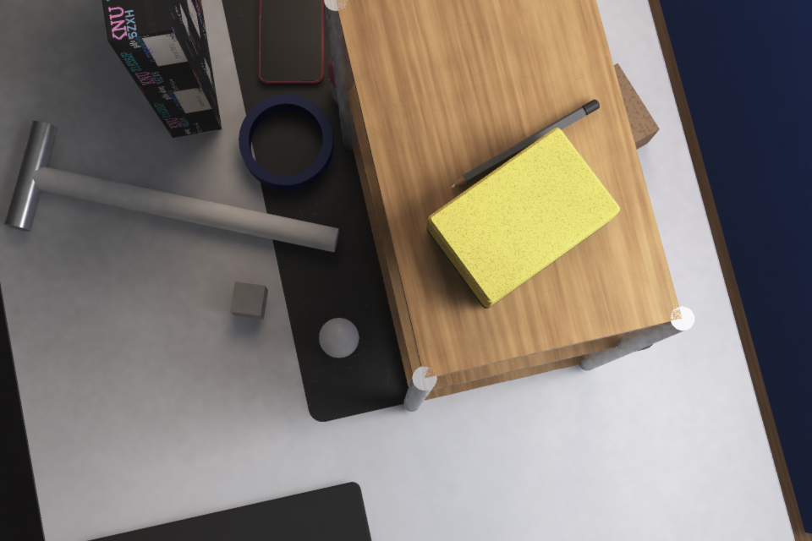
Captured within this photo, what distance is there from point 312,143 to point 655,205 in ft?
1.191

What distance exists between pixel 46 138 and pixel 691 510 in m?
0.750

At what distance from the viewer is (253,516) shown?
1.130 m

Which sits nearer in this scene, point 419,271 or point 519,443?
point 419,271

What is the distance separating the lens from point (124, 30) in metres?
0.922

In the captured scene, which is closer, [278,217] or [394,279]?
[394,279]

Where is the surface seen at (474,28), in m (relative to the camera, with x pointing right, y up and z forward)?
(0.049, 0.174, 0.827)

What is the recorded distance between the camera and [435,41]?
82.5 centimetres

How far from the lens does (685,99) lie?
185.4 cm

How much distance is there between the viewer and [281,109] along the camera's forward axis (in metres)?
1.203

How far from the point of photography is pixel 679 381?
1.171 m

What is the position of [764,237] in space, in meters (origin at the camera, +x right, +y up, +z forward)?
(0.512, 0.047, 1.649)

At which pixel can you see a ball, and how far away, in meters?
(338, 337), 1.131 meters

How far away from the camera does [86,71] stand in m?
1.212

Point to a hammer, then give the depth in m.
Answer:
(143, 199), 1.164 m

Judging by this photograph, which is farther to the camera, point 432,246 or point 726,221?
point 726,221

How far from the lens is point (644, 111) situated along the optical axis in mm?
1158

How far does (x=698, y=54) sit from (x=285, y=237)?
2.847ft

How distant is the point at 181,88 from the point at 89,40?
0.217 metres
